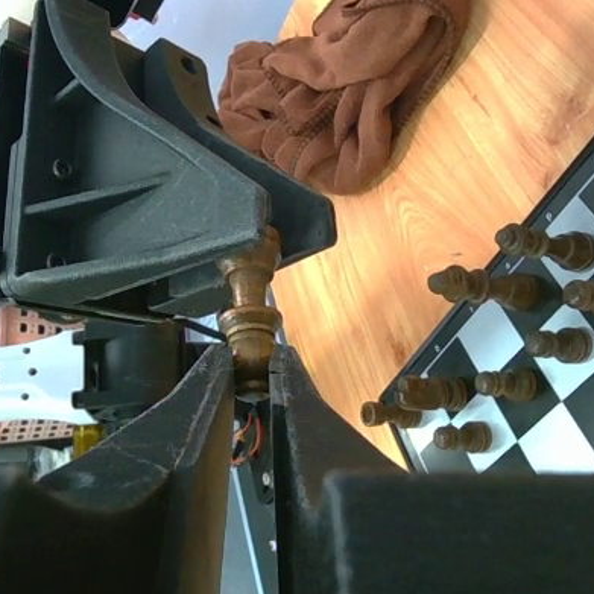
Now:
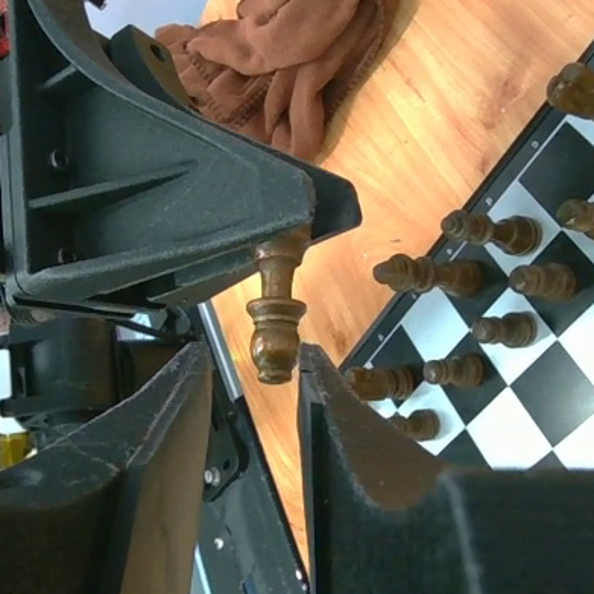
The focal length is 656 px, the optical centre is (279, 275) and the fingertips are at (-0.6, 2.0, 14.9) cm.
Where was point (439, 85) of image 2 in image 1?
[505, 102]
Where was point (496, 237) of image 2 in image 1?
[551, 252]
